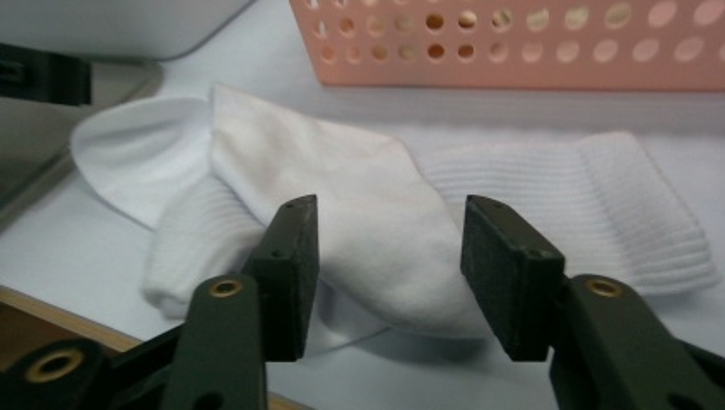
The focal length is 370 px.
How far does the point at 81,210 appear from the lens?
0.194m

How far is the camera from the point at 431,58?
19.0cm

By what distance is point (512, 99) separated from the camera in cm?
18.7

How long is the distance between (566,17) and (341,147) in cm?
11.1

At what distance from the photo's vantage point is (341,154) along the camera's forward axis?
166mm

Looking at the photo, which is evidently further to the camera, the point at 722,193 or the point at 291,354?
the point at 722,193

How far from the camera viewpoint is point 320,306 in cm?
12.3

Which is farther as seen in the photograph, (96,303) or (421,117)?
(421,117)

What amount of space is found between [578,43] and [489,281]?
13.8cm

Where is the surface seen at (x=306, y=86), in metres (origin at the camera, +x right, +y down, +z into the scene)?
(-0.034, -0.074, 0.231)

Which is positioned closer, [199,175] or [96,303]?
[96,303]

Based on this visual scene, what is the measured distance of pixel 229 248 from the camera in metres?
0.132

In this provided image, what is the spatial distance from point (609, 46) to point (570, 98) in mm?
27

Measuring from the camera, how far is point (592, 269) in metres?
0.110

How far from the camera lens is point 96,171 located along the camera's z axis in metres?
0.193

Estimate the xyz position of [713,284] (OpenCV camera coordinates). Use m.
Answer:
(0.109, 0.025, 0.114)

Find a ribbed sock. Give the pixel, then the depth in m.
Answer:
[590, 193], 0.140 m

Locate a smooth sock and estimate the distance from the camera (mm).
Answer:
(342,180), 151 mm
